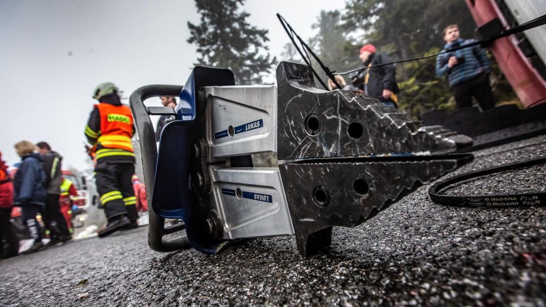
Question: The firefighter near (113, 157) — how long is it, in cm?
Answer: 178 cm

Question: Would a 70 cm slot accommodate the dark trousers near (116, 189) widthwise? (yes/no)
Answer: yes

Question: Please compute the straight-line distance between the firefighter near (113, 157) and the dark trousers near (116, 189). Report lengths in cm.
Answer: 38 cm

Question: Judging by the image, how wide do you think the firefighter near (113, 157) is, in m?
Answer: 0.46 m

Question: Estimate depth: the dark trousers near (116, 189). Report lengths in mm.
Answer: 3447 mm

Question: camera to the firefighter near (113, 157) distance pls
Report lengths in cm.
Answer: 347 cm

